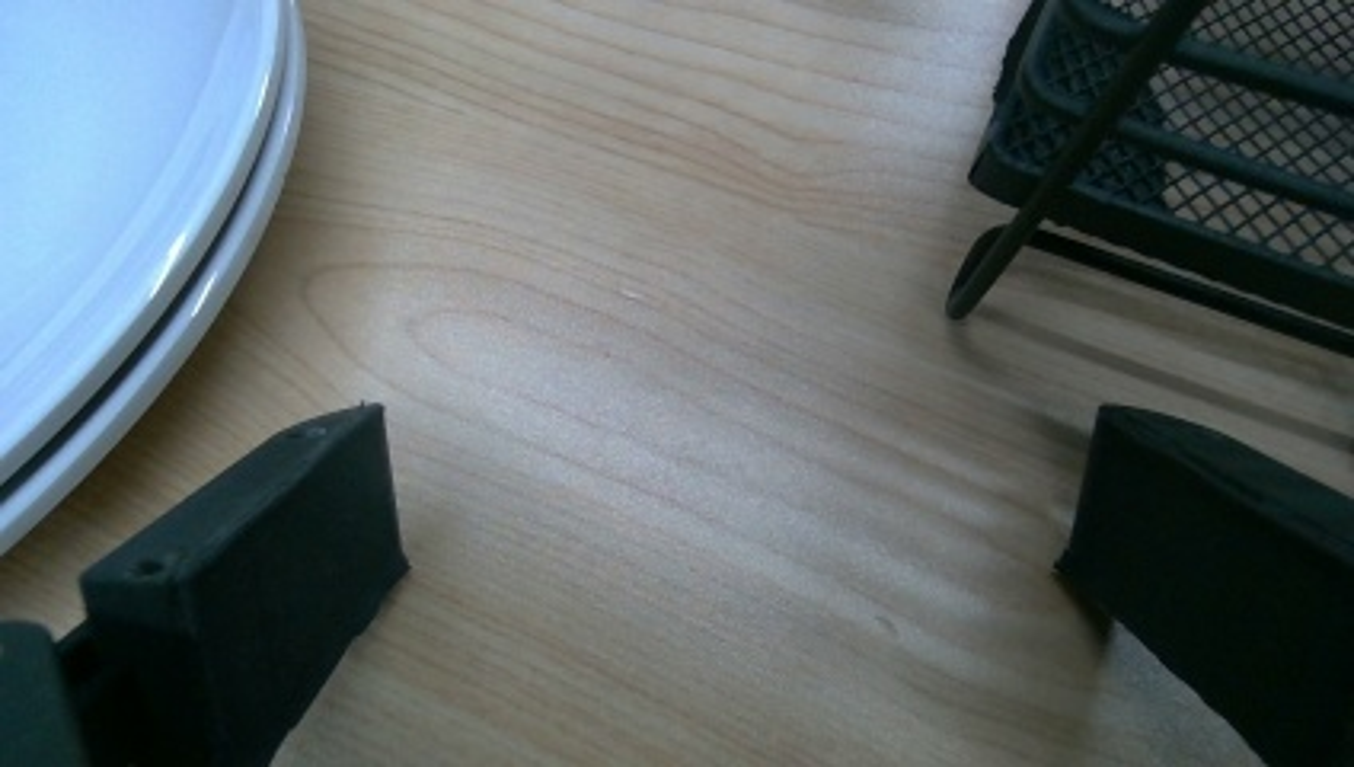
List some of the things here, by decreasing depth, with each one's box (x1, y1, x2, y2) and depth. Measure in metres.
white plate: [0, 0, 281, 483]; 0.124 m
white plate: [0, 3, 307, 553]; 0.087 m
black wire rack: [948, 0, 1354, 355]; 0.073 m

